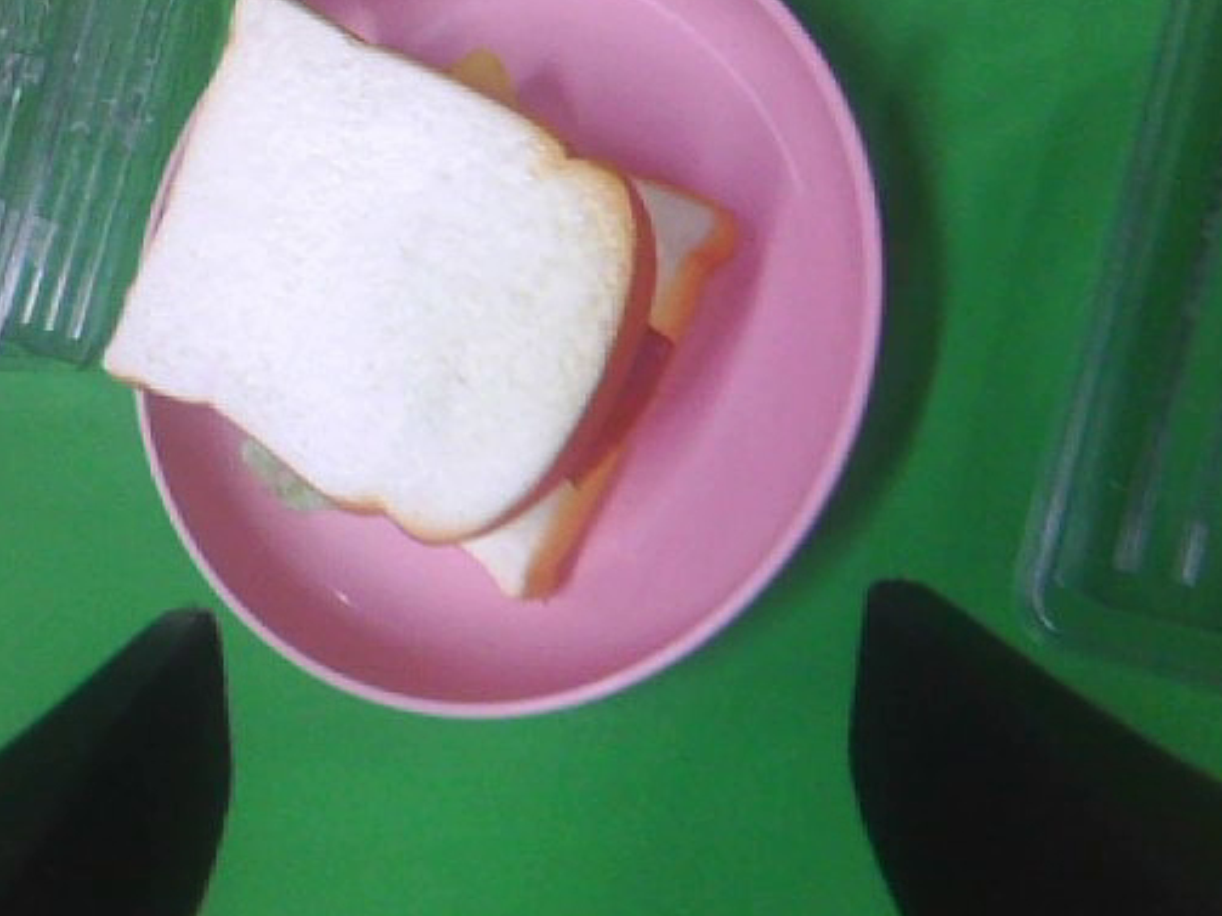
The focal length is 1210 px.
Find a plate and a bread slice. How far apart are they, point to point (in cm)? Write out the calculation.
Plate: pixel (647, 47), depth ≈ 31.0 cm
Bread slice: pixel (387, 278), depth ≈ 28.3 cm
Offset in the image plane ≈ 8.8 cm
Depth offset = 31.0 - 28.3 = 2.7 cm
Straight-line distance = sqrt(offset in the image plane^2 + depth offset^2) = sqrt(8.8^2 + 2.7^2) = 9.2 cm
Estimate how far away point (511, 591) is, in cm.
29.5
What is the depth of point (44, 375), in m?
0.401
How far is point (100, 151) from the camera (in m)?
0.398
